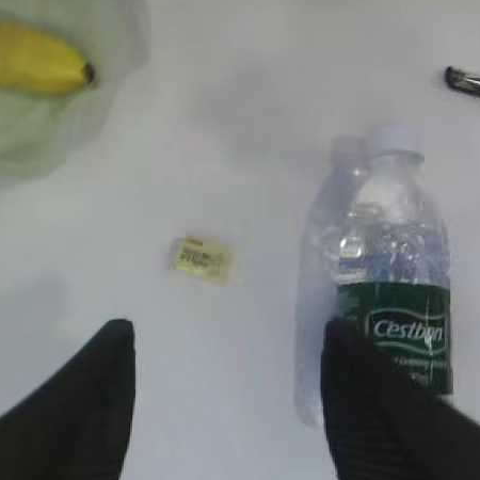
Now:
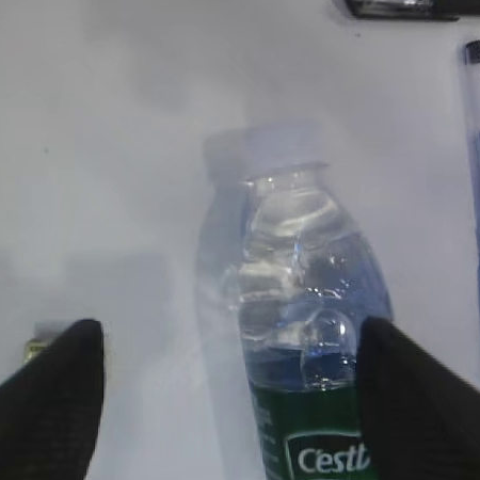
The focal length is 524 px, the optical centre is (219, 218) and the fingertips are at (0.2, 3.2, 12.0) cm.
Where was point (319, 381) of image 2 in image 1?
[402, 278]
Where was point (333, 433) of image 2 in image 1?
[404, 311]
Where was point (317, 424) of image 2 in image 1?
[394, 304]
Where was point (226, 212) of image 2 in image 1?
[336, 189]
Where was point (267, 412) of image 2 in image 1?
[356, 298]
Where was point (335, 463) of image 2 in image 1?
[400, 331]
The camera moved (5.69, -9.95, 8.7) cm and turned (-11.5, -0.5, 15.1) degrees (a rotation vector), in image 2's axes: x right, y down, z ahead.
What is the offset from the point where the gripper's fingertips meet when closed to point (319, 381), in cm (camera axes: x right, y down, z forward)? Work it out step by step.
Match in image 1: (402, 278)
Lens distortion: small
With the camera's turn undone = (402, 278) rotated by (11.5, 0.5, -15.1) degrees = (404, 123)
Disparity in y = 123 - 381 = -258 px
Pixels from centre = 123 - 218 = -95 px
Depth = (focal length * move down - pixels from centre * move ahead) / disparity = (524 * (-9.95) - (-95) * 8.7) / (-258) = (-5213.8 - (-826.5)) / (-258) = -4387.3 / (-258) = 17.0 cm
Right of the camera = (x - centre x) * depth / focal length = (319 - 219) * 17.0 / 524 = 3.2 cm
Down from the camera = (y - centre y) * depth / focal length = (381 - 218) * 17.0 / 524 = 5.3 cm
From the fingertips = (right, down, depth) - fingertips = (3.2, 5.3, 17.0) - (0.2, 3.2, 12.0) = (3.0, 2.1, 5.0) cm
Between the fingers? no
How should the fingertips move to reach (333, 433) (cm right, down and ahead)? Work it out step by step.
Match in image 1: (404, 311)
Lens distortion: small
With the camera's turn undone = (404, 311) rotated by (11.5, 0.5, -15.1) degrees = (412, 155)
Disparity in y = 155 - 433 = -278 px
Pixels from centre = 155 - 218 = -63 px
Depth = (focal length * move down - pixels from centre * move ahead) / disparity = (524 * (-9.95) - (-63) * 8.7) / (-278) = (-5213.8 - (-548.1)) / (-278) = -4665.7 / (-278) = 16.8 cm
Right of the camera = (x - centre x) * depth / focal length = (333 - 219) * 16.8 / 524 = 3.7 cm
Down from the camera = (y - centre y) * depth / focal length = (433 - 218) * 16.8 / 524 = 6.9 cm
From the fingertips = (right, down, depth) - fingertips = (3.7, 6.9, 16.8) - (0.2, 3.2, 12.0) = (3.5, 3.7, 4.8) cm
Between the fingers? no
